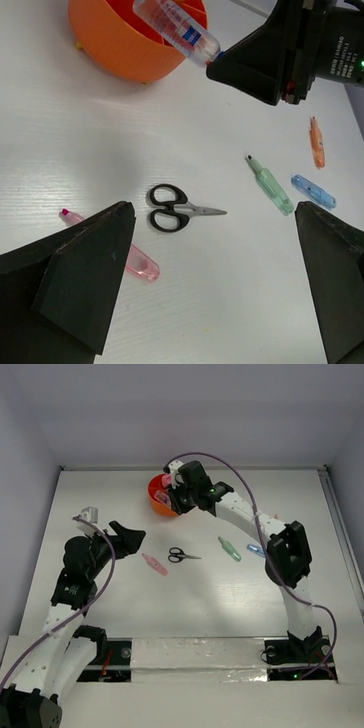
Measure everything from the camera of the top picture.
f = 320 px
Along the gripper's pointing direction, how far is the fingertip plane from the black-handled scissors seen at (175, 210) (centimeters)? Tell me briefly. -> 12.7 centimetres from the fingertips.
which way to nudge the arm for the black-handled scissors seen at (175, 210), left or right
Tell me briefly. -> The answer is left.
